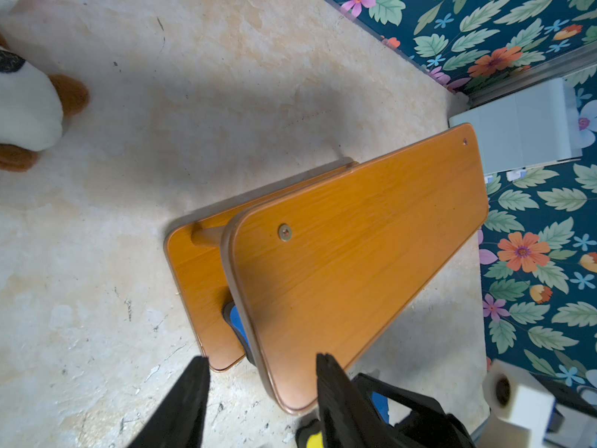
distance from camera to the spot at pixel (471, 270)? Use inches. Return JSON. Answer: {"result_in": 25.8}
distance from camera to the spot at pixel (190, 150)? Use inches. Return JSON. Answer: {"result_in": 9.3}
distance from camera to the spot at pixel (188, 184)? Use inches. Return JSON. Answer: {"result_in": 9.2}
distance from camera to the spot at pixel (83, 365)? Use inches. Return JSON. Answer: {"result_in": 6.7}
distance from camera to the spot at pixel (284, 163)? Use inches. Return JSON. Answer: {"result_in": 12.2}
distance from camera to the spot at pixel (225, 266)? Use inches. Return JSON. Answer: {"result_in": 4.1}
